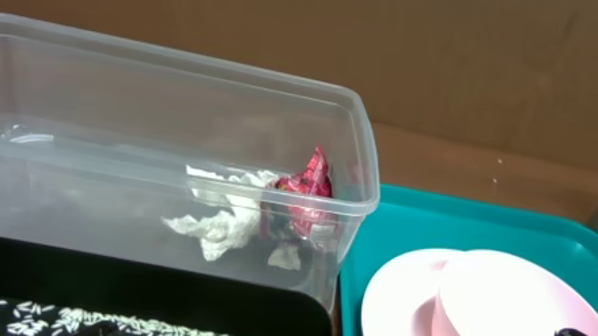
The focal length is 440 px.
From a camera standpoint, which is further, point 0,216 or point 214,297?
point 0,216

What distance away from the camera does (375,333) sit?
27.7 centimetres

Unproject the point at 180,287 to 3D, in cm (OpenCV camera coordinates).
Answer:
(-7.0, 7.2, 26.8)

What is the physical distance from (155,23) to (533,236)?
1.706 ft

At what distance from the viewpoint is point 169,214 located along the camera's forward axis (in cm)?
26.8

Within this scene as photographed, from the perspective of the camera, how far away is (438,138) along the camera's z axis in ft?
2.04

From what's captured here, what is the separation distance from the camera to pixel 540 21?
0.54 m

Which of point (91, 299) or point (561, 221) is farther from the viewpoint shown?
point (561, 221)

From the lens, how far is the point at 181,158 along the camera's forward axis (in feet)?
1.42

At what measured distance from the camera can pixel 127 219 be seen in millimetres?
276

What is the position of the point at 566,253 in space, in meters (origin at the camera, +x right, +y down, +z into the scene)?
(0.277, 0.088, 0.429)

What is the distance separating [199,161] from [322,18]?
0.26 metres

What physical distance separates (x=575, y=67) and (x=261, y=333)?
1.796 ft

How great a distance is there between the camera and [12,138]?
40.2 cm

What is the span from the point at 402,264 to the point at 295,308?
4.19 inches

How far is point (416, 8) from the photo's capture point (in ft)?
1.80

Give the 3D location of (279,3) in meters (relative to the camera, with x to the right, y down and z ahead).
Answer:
(-0.023, -0.203, 0.561)

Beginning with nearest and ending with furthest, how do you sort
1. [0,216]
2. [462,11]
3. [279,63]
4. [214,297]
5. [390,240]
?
1. [214,297]
2. [0,216]
3. [390,240]
4. [462,11]
5. [279,63]

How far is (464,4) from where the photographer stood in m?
0.54

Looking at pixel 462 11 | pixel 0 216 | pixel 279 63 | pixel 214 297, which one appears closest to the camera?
pixel 214 297

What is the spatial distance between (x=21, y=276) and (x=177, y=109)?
19.1 cm

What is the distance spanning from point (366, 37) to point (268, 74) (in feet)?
0.75
